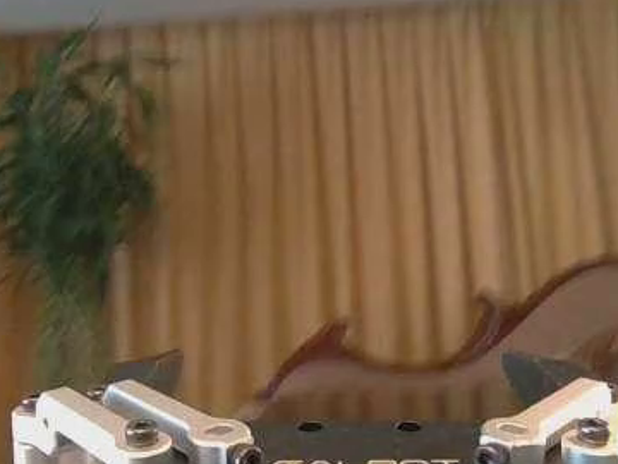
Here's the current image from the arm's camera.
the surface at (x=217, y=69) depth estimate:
3.241 metres
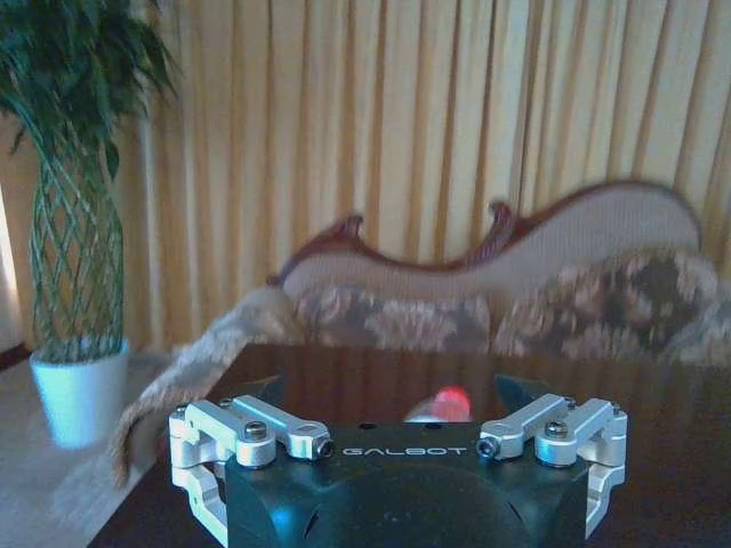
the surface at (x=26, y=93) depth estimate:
1.412 metres
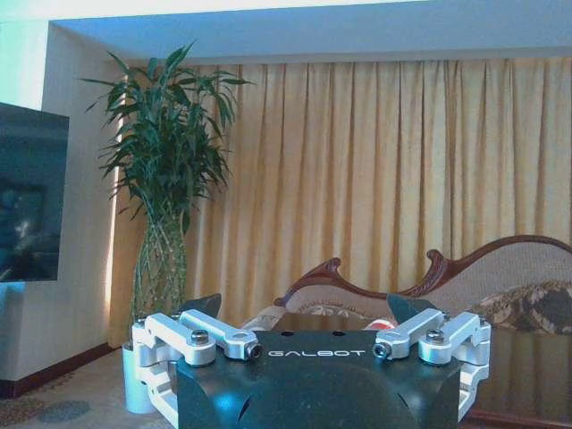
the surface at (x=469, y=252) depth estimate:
2.442 metres
